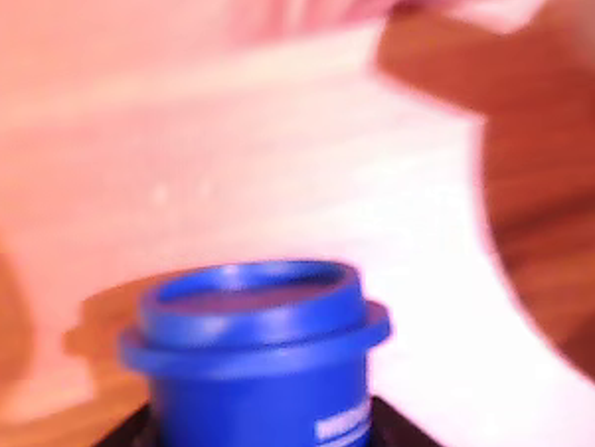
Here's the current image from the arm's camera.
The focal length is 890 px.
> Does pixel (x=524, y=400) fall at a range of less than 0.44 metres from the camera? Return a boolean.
True
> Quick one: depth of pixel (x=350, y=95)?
0.188 metres
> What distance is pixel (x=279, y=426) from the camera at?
0.103 metres
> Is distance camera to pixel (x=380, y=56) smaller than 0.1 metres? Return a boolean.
False
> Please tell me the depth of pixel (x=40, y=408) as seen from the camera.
0.174 metres
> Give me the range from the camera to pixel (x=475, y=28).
0.193 metres
